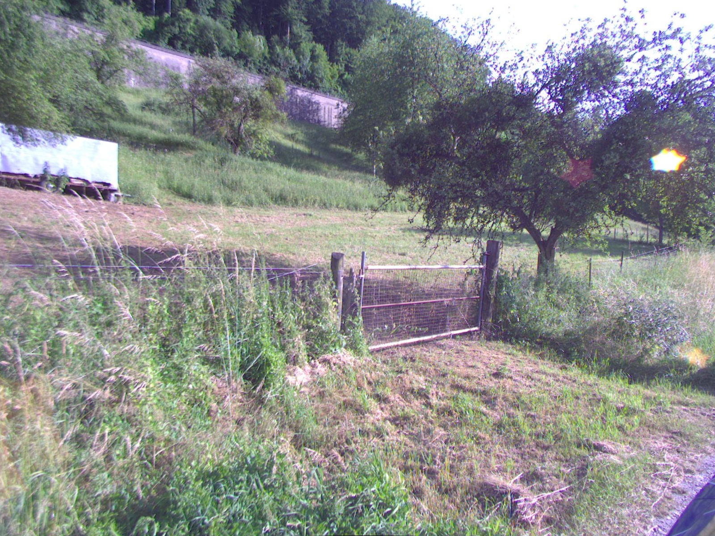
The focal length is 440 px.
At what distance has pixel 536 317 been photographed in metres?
7.98

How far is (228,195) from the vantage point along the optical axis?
2575 centimetres

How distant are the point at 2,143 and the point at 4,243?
10.0 meters

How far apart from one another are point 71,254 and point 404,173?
27.2ft

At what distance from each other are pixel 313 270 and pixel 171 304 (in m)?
8.72

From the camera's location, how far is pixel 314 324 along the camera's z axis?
512 cm

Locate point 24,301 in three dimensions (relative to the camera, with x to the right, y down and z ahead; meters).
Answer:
(-4.78, 0.47, 6.47)

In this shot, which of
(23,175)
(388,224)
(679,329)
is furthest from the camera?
(388,224)

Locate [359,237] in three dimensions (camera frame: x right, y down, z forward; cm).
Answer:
(11, -140, 2087)

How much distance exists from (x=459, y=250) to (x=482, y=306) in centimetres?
1245

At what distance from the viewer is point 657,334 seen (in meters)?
6.58

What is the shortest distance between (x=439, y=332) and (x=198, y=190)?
836 inches

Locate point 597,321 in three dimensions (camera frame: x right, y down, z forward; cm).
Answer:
(457, 98, 834)

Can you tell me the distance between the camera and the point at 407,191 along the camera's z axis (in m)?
14.3

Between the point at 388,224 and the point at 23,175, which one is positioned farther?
the point at 388,224

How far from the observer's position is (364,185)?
3485 cm

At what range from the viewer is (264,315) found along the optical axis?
4334 millimetres

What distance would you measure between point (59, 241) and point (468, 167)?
10.2 meters

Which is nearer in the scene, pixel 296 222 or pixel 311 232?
pixel 311 232

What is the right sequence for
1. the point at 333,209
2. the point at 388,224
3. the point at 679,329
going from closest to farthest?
the point at 679,329 → the point at 388,224 → the point at 333,209

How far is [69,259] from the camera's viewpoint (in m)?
9.75

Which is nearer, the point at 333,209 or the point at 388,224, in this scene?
the point at 388,224

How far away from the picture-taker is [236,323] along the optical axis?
4.41 m
